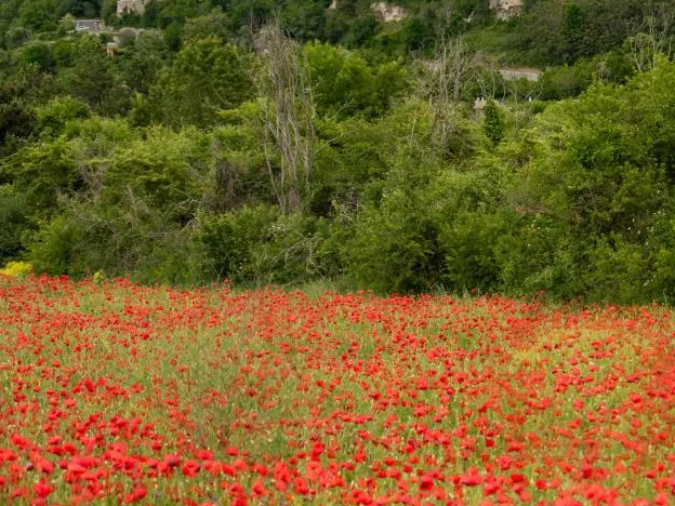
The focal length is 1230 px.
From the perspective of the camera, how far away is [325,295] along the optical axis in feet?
77.2

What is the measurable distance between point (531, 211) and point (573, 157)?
5.15 feet

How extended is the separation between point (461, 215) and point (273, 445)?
15.4 meters

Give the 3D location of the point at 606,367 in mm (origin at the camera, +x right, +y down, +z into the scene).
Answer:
(2994, 1282, 13571)

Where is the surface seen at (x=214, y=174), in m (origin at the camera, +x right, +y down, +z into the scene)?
(-3.21, -2.09, 33.47)

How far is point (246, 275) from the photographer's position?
2933cm

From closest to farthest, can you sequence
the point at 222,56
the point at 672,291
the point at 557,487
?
the point at 557,487
the point at 672,291
the point at 222,56

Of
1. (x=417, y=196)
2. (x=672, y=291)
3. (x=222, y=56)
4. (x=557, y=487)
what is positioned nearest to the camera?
(x=557, y=487)

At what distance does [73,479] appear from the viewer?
799 cm

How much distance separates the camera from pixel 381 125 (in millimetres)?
33887

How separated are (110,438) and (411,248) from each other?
51.1ft

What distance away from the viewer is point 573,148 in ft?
77.5

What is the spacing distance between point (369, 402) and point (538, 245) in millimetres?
12034

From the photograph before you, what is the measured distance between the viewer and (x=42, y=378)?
13478 mm

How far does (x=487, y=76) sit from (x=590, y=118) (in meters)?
31.3

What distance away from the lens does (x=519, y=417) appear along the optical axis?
10.3 metres

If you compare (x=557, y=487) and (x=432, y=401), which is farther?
(x=432, y=401)

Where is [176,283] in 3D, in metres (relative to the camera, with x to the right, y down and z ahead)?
(-3.68, 0.71, 29.60)

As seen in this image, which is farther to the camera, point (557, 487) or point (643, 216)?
point (643, 216)

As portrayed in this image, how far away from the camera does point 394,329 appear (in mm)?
17690

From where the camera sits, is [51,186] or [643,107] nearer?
[643,107]

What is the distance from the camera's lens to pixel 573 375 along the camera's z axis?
12807 mm

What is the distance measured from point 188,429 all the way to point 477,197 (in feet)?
55.2
